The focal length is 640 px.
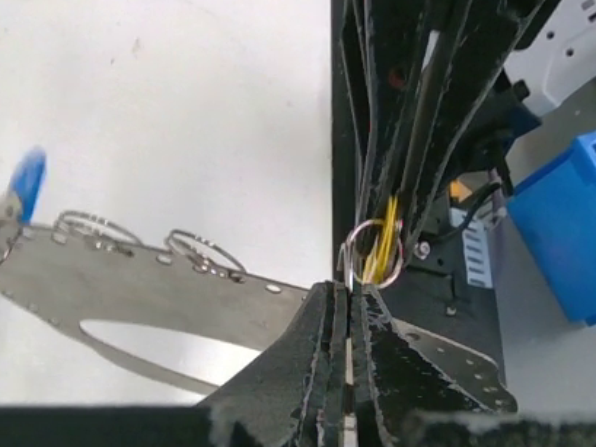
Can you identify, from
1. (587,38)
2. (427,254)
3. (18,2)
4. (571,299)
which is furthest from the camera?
(571,299)

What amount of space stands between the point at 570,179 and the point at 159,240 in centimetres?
34.3

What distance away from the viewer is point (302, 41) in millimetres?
582

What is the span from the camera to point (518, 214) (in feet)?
1.936

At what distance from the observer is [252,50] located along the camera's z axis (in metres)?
0.551

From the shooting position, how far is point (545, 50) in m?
0.435

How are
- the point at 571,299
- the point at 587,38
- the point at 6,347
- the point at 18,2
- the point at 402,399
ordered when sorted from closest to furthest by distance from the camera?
the point at 402,399 → the point at 6,347 → the point at 587,38 → the point at 18,2 → the point at 571,299

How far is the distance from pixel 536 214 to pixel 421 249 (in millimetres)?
132

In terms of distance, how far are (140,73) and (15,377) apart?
238 millimetres

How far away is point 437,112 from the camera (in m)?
0.157

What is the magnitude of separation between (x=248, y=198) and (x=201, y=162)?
4.4 centimetres

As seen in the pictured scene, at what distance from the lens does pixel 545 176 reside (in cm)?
54.8

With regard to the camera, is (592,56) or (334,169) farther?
(334,169)

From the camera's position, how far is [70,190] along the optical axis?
16.79 inches

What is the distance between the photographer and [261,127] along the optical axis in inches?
20.41

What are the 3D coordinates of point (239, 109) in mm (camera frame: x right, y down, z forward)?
(-46, -92, 516)

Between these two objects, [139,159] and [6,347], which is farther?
[139,159]

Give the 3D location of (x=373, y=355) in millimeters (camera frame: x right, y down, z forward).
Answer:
(12, 20, 96)

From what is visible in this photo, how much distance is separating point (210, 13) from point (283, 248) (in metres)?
0.220

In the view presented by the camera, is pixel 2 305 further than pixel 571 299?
No

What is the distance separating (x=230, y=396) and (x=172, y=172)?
0.396 metres

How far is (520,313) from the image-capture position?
55.5 cm

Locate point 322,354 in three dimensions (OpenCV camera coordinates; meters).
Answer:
(0.004, 0.020, 0.098)
